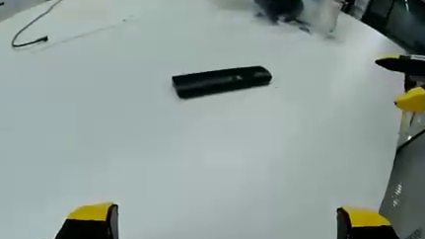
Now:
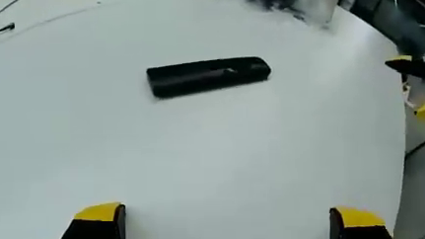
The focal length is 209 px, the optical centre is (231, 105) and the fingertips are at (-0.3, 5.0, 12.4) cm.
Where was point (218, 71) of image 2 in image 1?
[224, 79]
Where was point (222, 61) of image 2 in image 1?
[228, 71]
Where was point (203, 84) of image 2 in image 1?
[208, 90]
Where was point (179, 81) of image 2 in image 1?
[187, 88]
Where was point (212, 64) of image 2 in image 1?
[218, 73]
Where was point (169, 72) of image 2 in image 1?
[178, 81]
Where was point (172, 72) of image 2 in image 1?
[181, 81]
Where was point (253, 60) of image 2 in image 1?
[257, 69]
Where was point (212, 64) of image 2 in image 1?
[218, 73]
